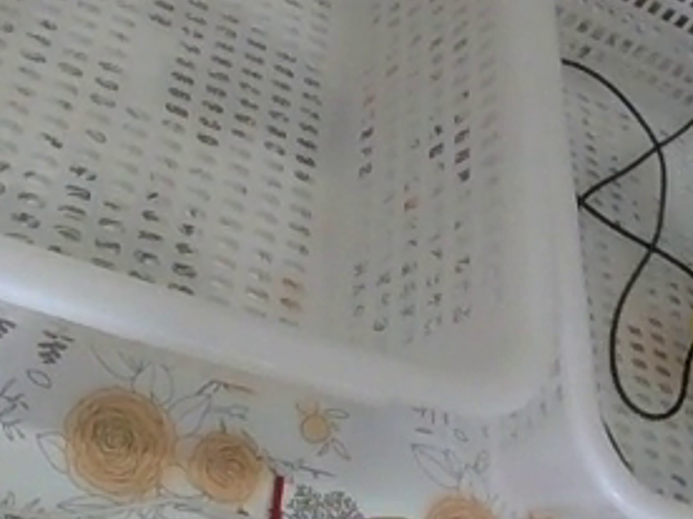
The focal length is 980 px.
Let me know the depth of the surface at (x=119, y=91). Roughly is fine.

About 41 centimetres

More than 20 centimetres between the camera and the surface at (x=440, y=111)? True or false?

True

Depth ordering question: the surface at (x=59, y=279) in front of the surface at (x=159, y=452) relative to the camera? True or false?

True

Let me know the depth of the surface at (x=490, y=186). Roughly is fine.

About 37 centimetres

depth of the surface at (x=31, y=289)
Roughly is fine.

About 24 centimetres

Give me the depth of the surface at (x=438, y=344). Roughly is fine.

About 35 centimetres

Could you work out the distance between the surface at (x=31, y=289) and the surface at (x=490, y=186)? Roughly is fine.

About 19 centimetres

